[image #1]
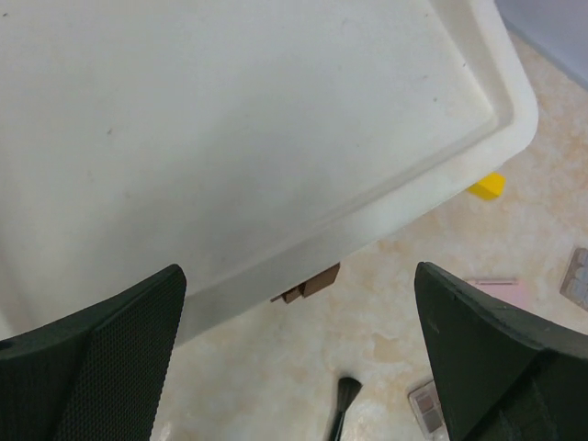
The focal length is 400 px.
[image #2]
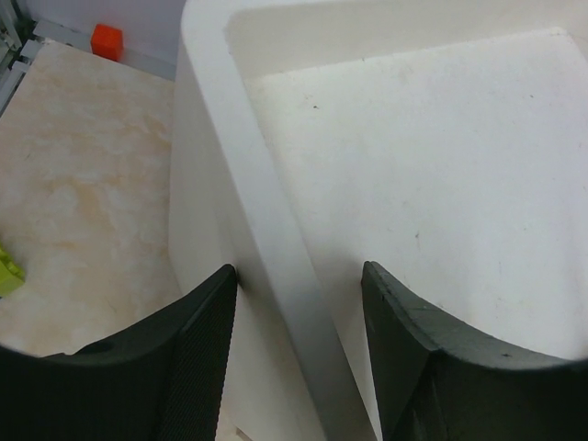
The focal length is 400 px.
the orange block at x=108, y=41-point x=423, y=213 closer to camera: point x=423, y=213
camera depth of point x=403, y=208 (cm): 17.2
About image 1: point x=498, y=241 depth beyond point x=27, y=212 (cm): 31.2
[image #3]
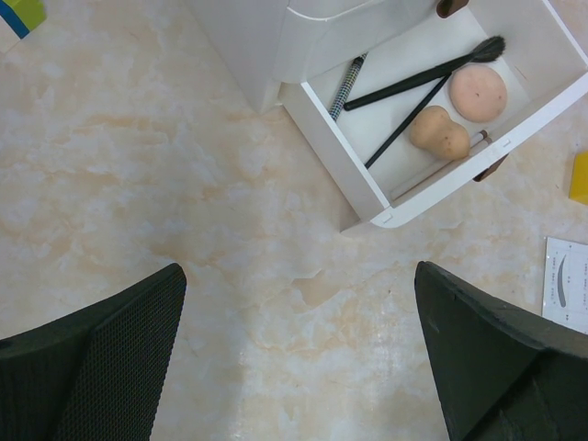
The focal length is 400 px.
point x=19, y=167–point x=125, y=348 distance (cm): 29.5
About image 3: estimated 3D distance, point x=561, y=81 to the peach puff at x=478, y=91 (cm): 7.6
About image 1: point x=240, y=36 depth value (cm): 19.2
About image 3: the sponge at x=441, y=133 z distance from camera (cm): 33.6
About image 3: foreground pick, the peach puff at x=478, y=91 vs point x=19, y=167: point x=19, y=167
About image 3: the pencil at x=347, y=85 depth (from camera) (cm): 36.4
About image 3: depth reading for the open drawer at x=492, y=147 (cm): 31.2
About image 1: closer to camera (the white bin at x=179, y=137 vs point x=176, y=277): point x=176, y=277
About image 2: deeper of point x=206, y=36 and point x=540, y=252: point x=540, y=252
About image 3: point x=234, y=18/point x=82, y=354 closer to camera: point x=82, y=354
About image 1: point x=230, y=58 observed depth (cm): 18.9
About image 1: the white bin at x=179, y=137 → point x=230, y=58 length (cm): 4.7
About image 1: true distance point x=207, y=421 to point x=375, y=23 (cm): 36.0
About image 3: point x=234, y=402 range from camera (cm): 32.4
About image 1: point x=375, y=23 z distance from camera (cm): 20.8
